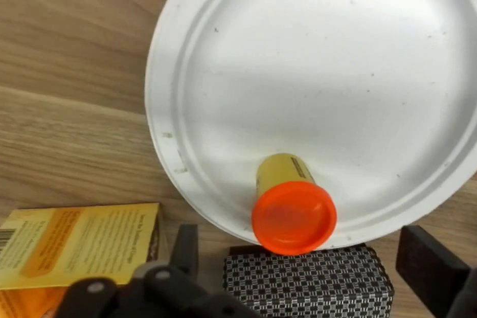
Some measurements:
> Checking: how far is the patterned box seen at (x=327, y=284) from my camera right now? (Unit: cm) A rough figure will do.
26 cm.
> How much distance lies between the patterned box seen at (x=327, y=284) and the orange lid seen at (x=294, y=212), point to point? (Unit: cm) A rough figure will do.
7 cm.
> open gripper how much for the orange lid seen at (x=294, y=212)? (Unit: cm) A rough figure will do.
5 cm.
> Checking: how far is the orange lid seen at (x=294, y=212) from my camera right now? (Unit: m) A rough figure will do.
0.22 m.
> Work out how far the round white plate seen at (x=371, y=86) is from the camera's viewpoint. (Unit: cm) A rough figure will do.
23 cm.
